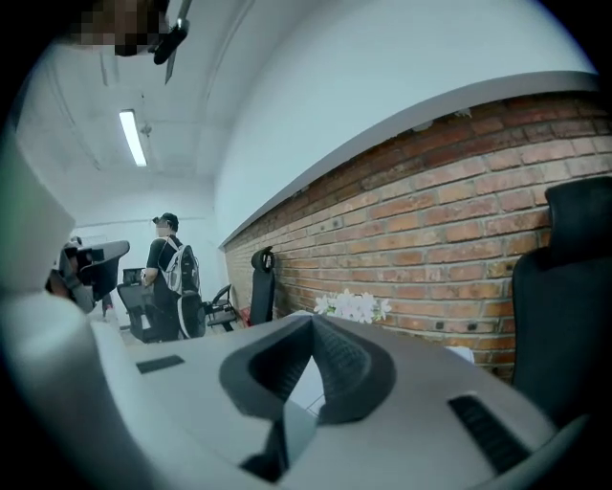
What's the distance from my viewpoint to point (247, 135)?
In camera coordinates, point (247, 135) has a depth of 113.9 cm.

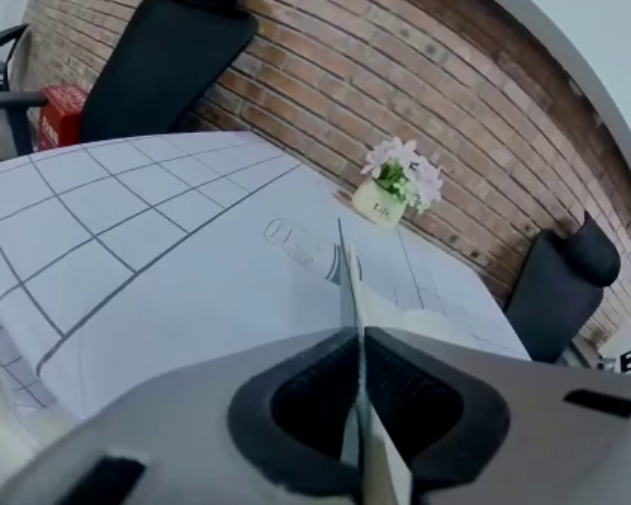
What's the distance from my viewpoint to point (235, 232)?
In camera coordinates, point (235, 232) has a depth of 25.2 cm.

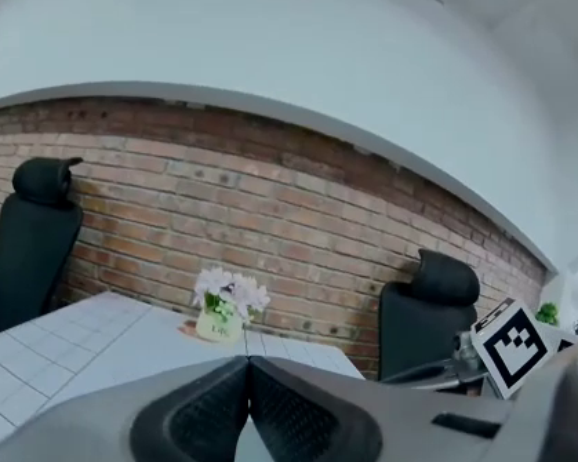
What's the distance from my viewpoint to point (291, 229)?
In camera coordinates, point (291, 229) has a depth of 70.0 cm.

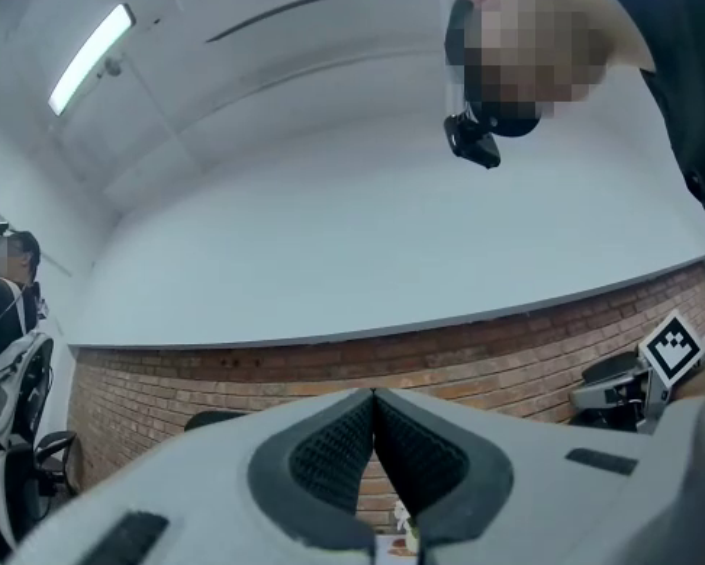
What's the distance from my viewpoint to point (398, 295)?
In camera coordinates, point (398, 295) has a depth of 75.7 cm.

